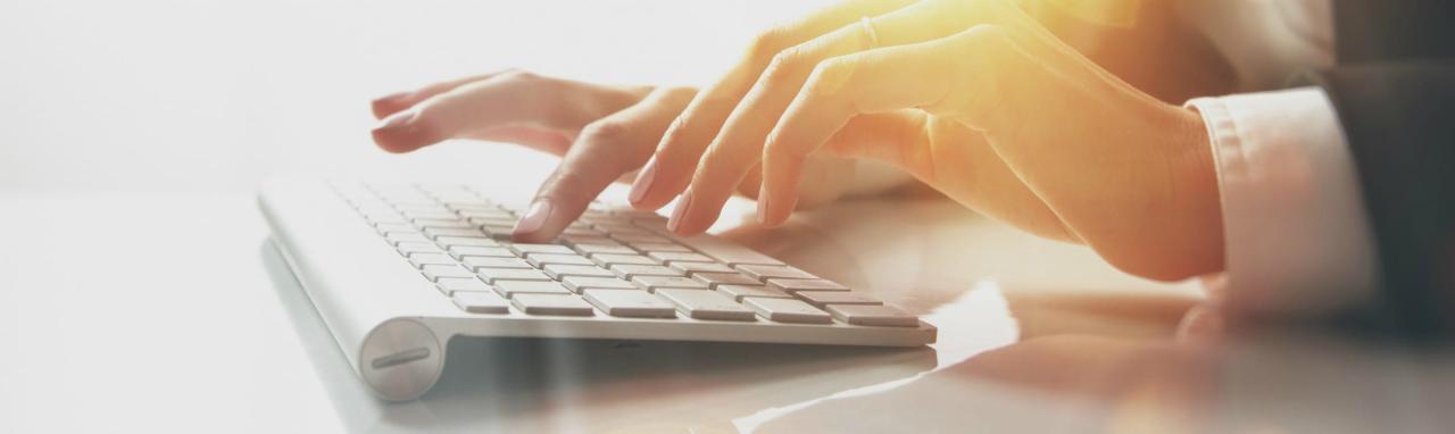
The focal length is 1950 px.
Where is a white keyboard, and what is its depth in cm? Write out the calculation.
Location: (540, 282)
Opposite edges: (284, 252), (930, 328)
Span in the image = √((930 - 284)² + (328 - 252)²) = 650 px
Physical span ≈ 15.5 cm
Distance from the camera = focal length × physical span / span in the image = 1950 × 15.5 / 650 = 46.5 cm
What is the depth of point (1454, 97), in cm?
51.0
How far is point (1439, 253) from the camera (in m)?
0.49
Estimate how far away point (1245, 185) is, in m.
0.51
